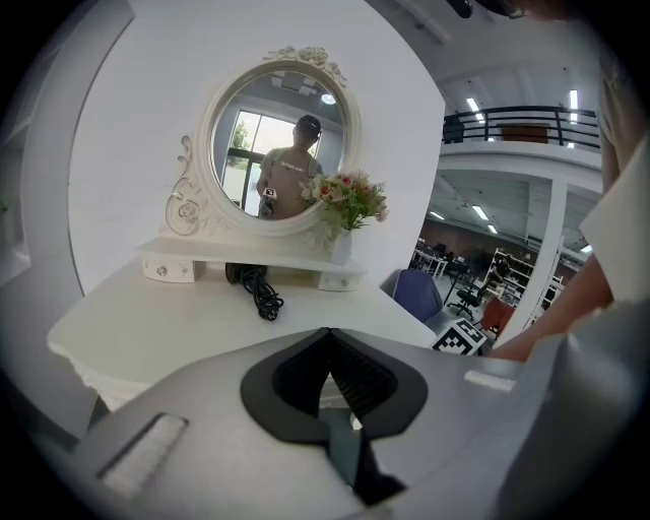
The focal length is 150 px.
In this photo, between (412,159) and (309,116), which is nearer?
(309,116)

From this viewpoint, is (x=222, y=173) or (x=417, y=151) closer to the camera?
(x=222, y=173)

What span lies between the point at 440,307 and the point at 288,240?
1000 mm

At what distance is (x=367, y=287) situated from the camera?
24.51 inches

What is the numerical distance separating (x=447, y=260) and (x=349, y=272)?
5246mm

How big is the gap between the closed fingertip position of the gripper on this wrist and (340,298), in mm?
403

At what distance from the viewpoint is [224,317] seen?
11.43 inches

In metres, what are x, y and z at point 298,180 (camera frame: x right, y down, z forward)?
(-0.095, -0.258, 0.489)

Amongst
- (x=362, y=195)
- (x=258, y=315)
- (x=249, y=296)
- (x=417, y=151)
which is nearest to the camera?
(x=258, y=315)

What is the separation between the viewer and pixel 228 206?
419mm

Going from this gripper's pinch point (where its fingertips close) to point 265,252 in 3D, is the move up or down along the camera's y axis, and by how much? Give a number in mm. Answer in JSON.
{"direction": "up", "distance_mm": 64}

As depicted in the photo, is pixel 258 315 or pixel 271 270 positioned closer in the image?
pixel 258 315

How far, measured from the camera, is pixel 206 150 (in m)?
0.329

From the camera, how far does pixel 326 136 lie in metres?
0.463

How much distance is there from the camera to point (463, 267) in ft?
8.448

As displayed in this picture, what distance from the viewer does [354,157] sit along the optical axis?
1.653ft

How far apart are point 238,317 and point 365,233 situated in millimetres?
573

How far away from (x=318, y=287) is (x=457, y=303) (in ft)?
13.201

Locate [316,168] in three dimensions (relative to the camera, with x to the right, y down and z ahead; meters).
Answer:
(-0.034, -0.307, 0.494)

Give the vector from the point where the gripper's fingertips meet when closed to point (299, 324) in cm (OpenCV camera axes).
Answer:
(-7.1, 10.8, 22.8)

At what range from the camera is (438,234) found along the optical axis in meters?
4.465

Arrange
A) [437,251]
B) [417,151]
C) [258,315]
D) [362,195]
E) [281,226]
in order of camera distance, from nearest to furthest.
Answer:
[258,315], [362,195], [281,226], [417,151], [437,251]

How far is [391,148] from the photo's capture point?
0.564m

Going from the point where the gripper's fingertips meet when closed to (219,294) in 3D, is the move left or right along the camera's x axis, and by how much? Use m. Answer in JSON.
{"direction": "left", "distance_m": 0.290}

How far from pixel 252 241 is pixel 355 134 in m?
0.526

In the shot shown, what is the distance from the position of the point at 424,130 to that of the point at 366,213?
0.667m

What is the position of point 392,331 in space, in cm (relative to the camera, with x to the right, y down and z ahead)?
(18.4, 21.1, 38.0)
